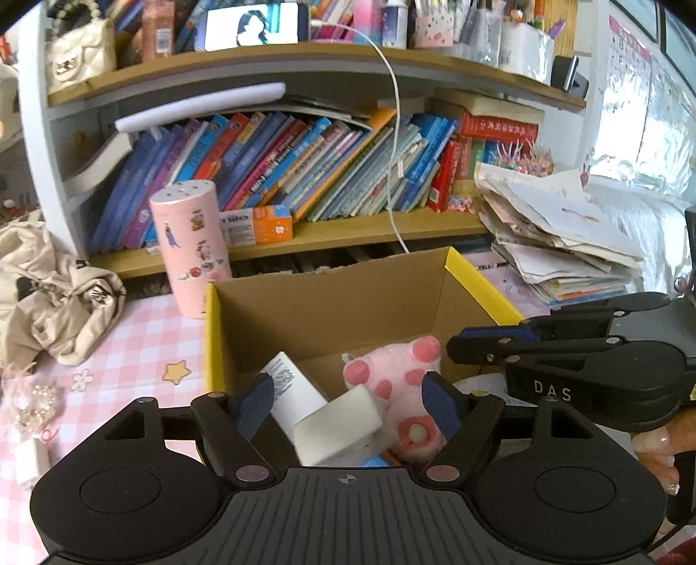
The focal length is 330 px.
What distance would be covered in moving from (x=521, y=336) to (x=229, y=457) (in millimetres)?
161

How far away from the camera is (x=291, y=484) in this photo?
0.056 m

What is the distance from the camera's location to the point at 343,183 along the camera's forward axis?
512 millimetres

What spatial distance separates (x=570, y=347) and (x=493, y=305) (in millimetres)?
148

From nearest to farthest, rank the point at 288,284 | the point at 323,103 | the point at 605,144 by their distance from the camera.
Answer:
1. the point at 288,284
2. the point at 323,103
3. the point at 605,144

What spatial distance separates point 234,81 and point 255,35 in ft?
0.396

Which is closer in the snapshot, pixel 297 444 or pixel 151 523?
pixel 151 523

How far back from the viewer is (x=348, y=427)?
0.169 metres

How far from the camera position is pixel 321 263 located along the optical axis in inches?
20.94

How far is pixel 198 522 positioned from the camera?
0.140 ft

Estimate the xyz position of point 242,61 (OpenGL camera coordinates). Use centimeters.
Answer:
(-14.6, 32.8, -33.8)

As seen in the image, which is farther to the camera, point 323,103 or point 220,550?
point 323,103

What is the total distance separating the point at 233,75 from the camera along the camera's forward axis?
396 millimetres

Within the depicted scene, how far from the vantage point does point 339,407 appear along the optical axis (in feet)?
0.582

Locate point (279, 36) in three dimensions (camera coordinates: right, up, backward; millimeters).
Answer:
(-92, 349, -317)

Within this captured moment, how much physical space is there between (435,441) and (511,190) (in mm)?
429

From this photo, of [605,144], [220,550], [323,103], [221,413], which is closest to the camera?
[220,550]

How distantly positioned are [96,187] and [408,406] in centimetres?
54.8

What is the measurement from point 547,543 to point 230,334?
29.4 cm

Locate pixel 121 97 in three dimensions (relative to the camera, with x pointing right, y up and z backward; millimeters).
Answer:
(-359, 320, -342)

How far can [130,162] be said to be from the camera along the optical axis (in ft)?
1.258

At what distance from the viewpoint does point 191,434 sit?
0.083 meters
